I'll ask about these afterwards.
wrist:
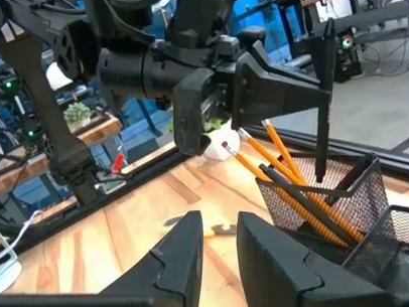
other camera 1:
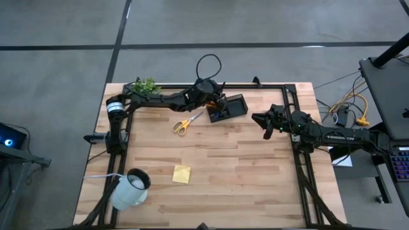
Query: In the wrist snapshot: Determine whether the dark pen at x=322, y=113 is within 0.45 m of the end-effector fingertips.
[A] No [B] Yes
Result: [B]
